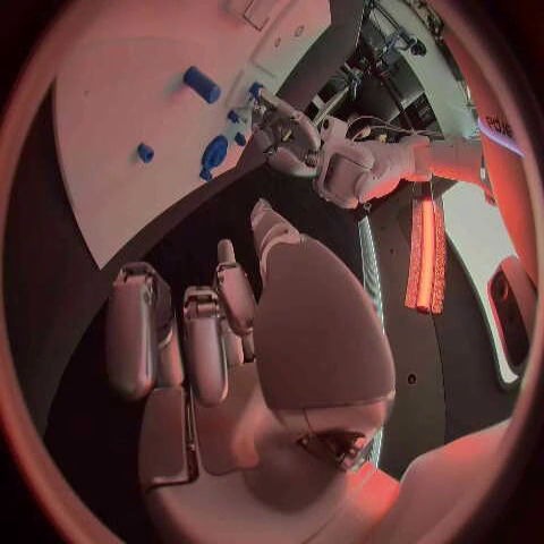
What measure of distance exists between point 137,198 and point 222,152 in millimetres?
173

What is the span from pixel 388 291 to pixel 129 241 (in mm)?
2095

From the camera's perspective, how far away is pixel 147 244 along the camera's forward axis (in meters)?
0.26

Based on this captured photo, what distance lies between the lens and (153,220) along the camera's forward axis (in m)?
0.23

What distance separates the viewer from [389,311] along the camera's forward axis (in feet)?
4.46

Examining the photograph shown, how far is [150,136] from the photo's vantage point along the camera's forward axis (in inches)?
4.01

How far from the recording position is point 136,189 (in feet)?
0.45

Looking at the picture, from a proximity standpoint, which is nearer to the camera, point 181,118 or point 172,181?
point 181,118

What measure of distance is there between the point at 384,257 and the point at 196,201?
2199 millimetres

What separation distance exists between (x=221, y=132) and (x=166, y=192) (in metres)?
0.13

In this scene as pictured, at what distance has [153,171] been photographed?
0.480 ft

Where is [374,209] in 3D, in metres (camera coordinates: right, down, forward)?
(1.889, -0.884, 2.232)

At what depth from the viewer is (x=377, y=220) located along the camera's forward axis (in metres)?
2.07

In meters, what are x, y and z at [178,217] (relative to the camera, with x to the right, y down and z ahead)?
(-0.215, -0.106, 0.328)

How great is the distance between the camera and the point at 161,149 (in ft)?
0.43

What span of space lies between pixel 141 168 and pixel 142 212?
0.08 m

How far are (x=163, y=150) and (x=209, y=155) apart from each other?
0.11 meters

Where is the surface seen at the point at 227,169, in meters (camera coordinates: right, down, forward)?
(-0.114, -0.233, 0.392)

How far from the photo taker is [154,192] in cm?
17.9
